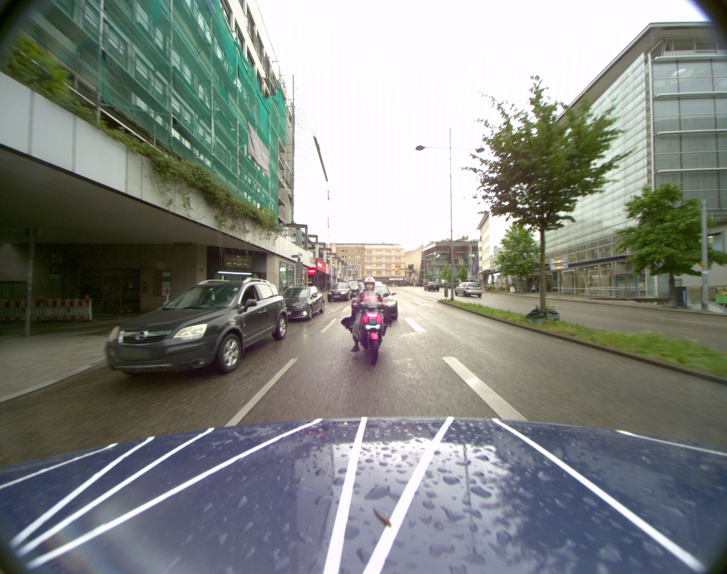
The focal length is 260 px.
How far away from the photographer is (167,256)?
52.0 ft

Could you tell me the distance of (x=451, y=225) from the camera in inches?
656

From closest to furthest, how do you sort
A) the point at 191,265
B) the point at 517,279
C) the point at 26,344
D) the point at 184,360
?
1. the point at 184,360
2. the point at 26,344
3. the point at 191,265
4. the point at 517,279

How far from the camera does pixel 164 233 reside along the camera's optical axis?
1298 cm

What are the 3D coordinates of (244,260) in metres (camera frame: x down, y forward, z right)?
(-2.07, 17.93, -8.49)

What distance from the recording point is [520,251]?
108 ft

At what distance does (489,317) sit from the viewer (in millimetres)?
10373

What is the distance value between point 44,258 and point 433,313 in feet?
77.4

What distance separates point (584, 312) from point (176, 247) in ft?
78.1

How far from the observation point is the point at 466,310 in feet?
41.6

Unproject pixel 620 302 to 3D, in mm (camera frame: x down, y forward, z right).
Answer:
(955, 18687, 18691)

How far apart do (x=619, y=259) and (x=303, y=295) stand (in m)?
31.6

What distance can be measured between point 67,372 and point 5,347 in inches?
150

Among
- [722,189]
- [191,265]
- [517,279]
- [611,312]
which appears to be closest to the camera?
[611,312]

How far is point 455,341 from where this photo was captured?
7025mm

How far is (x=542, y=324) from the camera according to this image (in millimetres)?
7837

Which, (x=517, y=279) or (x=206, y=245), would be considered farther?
(x=517, y=279)

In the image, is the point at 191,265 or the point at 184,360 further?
the point at 191,265

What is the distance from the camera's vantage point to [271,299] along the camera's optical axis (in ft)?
23.0

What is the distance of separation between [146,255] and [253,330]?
15.4 m

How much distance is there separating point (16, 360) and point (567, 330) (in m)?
13.6

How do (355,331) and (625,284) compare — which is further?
(625,284)

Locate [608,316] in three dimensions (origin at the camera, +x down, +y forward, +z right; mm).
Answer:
(1243, 11949, 11383)
